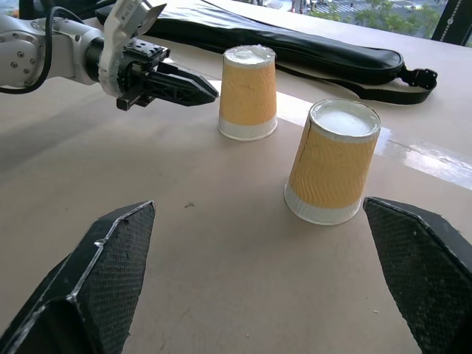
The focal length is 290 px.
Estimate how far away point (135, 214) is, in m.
0.086
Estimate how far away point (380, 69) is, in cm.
41.1
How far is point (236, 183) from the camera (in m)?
0.283
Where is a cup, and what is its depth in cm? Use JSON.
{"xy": [323, 189], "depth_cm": 23.1}
